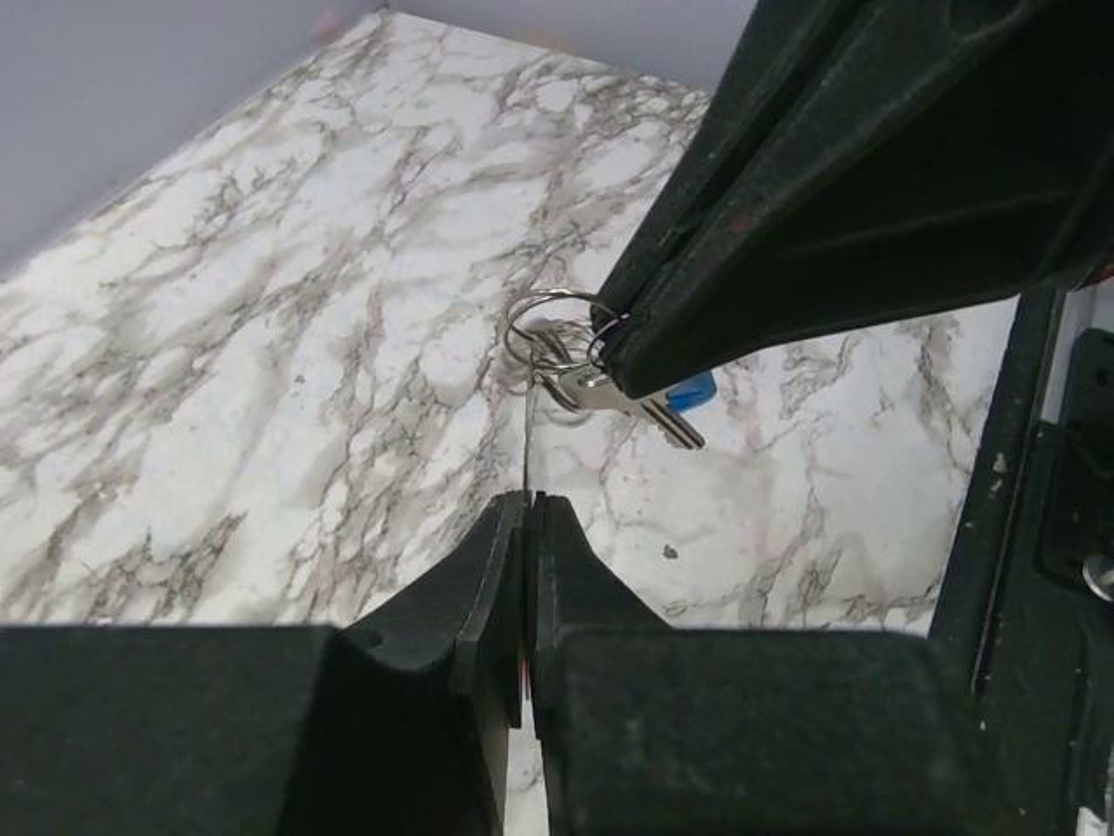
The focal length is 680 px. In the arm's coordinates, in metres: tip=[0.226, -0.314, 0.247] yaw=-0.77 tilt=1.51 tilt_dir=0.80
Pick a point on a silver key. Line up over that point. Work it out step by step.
Silver key: at (589, 387)
Going straight down, the gripper lands at: (571, 743)
Error right in the picture ≈ 0.013 m
Error up in the picture ≈ 0.020 m
Picture right, in the arm's axes = (cos(yaw), sin(yaw)) = (cos(-0.77), sin(-0.77)) = (0.718, -0.696)
Picture up, in the arm's axes = (-sin(yaw), cos(yaw)) = (0.696, 0.718)
Move = error right × picture right + error up × picture up = 0.013 × (0.718, -0.696) + 0.020 × (0.696, 0.718) = (0.023, 0.005) m
Goal = tip + move = (0.226, -0.314) + (0.023, 0.005) = (0.249, -0.309) m
Distance to move = √(0.023² + 0.005²) = 0.024 m
Already lined up (within 0.02 m)? 0.024 ≥ 0.02, so no
